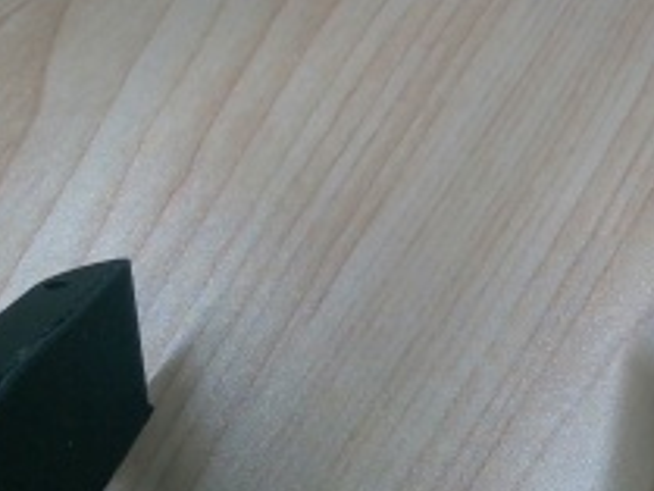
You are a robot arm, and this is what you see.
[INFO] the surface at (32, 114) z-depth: 5.2in.
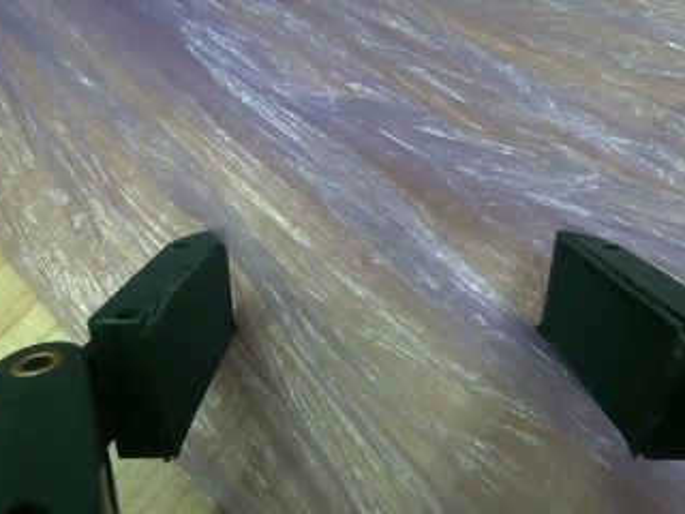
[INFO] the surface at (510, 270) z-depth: 3.9in.
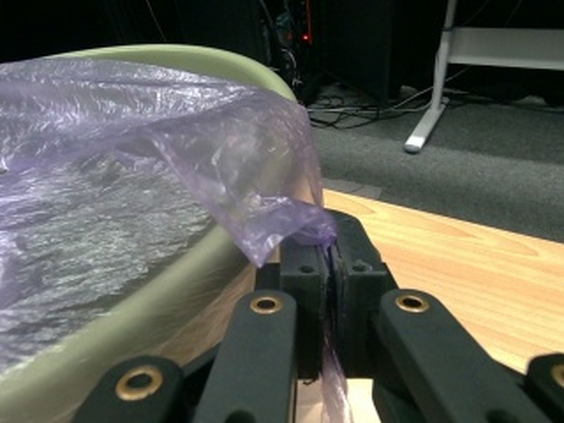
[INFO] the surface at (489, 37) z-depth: 61.9in.
